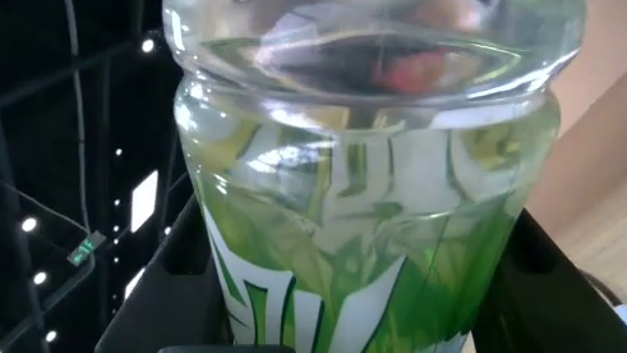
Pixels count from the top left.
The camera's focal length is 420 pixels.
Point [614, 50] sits 38 cm from the camera.
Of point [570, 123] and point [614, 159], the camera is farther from point [570, 123].
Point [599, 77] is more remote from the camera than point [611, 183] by 6 cm.
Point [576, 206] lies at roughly 37 cm from the camera.
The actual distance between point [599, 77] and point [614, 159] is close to 10 cm.
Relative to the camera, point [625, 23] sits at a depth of 37 cm.
